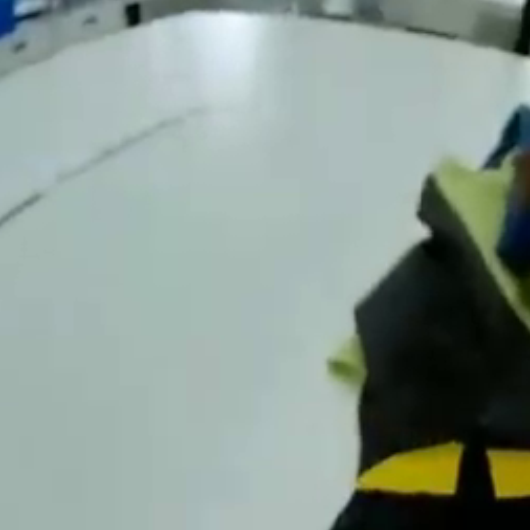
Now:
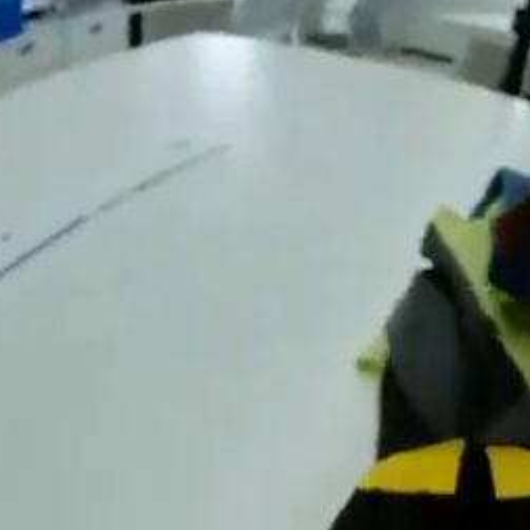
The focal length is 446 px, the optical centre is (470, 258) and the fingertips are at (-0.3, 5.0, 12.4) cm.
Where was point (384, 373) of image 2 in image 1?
[366, 377]
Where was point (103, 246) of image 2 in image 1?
[67, 220]
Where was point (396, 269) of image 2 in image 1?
[389, 235]
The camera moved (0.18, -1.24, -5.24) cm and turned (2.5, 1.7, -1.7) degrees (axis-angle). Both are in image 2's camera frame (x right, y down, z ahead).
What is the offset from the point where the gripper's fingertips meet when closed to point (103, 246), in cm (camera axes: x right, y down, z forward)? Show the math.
Same point in image 1: (67, 220)
Lens distortion: too large to triangulate
Depth by eye ≈ 22.1 cm
Right of the camera ≈ -24.3 cm
Down from the camera ≈ -0.8 cm
Offset = (right, down, depth) − fingertips = (-24.3, -0.8, 22.1) − (-0.3, 5.0, 12.4) = (-24.0, -5.8, 9.7) cm
If I closed now, would that point be between the fingertips? no
